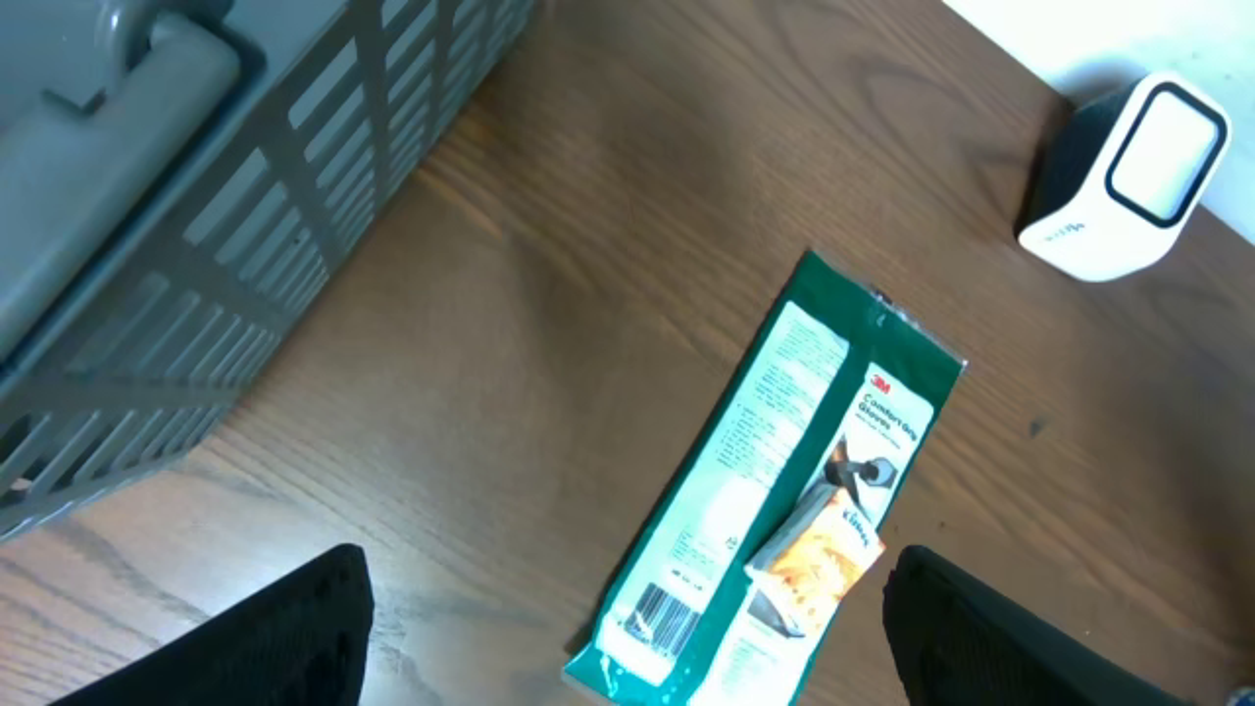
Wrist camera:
required jaw opening for the barcode located at <659, 624> ... 0.037m.
